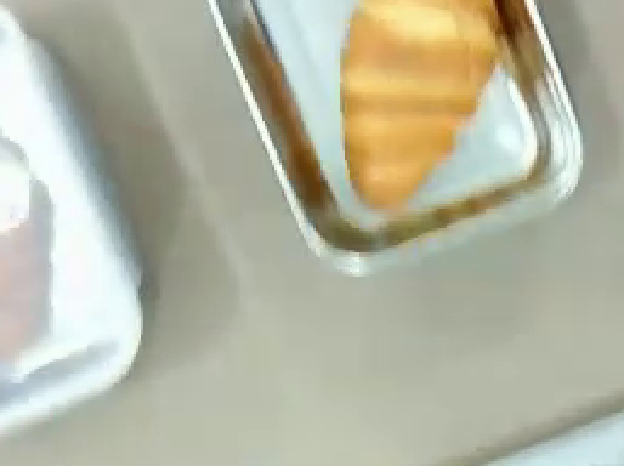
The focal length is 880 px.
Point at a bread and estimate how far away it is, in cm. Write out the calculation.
Location: (423, 47)
Edge pixels: (351, 30), (482, 87)
Size in the image = sqrt((482 - 351)^2 + (87 - 30)^2) = 143 px
Actual size ≈ 6.3 cm
Distance = focal length * actual size / size in the image = 880 * 6.3 / 143 = 38.8 cm
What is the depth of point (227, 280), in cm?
43.3
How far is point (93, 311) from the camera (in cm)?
43.1
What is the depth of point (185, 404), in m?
0.446
